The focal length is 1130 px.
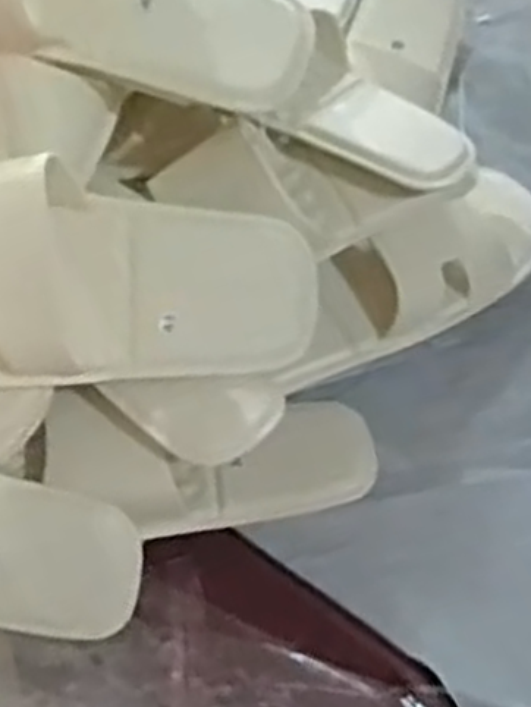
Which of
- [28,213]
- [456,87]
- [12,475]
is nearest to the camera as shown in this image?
[28,213]

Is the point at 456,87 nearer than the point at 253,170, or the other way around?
the point at 253,170

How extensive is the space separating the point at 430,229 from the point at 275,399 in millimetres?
158

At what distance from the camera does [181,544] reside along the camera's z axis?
0.64 m

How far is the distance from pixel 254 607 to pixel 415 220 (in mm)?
247

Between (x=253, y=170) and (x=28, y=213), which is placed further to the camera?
(x=253, y=170)

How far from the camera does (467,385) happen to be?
70.1 cm

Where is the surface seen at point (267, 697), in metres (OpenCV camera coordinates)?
(0.000, 0.178, 0.598)

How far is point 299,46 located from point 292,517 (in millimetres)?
266

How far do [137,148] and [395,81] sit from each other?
0.20 meters

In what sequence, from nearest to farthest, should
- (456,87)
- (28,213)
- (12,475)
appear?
(28,213) < (12,475) < (456,87)

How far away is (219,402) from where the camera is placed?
2.001 feet

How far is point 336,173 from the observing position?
2.291ft

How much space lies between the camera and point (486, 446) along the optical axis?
68.7 cm

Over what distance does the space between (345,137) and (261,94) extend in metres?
0.09

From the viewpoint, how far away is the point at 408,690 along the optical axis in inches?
23.63

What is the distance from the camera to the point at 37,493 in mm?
603

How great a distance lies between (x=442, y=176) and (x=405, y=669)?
0.28 m

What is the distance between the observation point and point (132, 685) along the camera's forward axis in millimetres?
598

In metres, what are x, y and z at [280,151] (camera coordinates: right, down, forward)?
(0.009, -0.125, 0.700)

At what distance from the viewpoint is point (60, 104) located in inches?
24.84

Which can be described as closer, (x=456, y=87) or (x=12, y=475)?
(x=12, y=475)

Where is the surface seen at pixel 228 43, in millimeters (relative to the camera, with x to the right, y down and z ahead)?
(-21, -173, 626)
